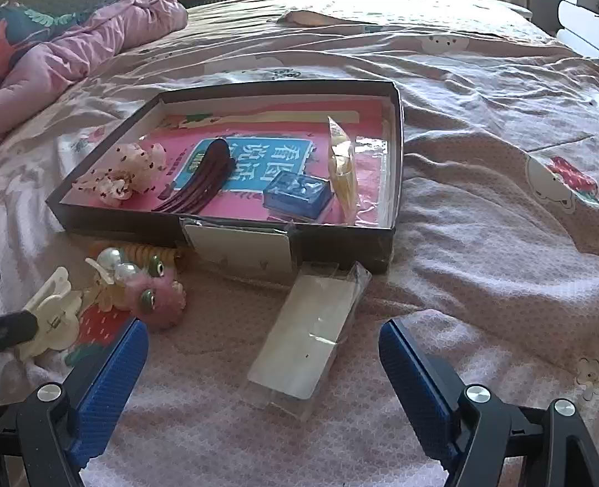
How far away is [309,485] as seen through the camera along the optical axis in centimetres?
12.5

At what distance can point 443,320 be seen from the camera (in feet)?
0.570

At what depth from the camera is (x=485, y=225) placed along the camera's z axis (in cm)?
21.9

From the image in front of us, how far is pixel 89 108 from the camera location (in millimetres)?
497

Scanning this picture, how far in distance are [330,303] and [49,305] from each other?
0.182m

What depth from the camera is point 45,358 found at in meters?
0.174

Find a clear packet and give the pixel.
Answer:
(311, 341)

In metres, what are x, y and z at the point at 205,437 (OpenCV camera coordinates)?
(-0.044, 0.097, 0.145)

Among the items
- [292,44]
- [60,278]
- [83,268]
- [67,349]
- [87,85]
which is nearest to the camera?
[67,349]

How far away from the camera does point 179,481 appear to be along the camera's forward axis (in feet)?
0.417

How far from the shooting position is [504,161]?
0.251 metres

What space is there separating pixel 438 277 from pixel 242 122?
0.910 feet

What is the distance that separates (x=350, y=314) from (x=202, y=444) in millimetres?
101

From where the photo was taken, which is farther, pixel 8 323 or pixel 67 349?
pixel 67 349

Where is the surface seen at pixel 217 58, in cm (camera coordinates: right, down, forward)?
(-15.2, -35.9, 57.7)

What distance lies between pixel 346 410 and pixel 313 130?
0.271 metres

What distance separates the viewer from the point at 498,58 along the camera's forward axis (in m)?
0.457

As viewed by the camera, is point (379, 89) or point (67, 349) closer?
point (67, 349)
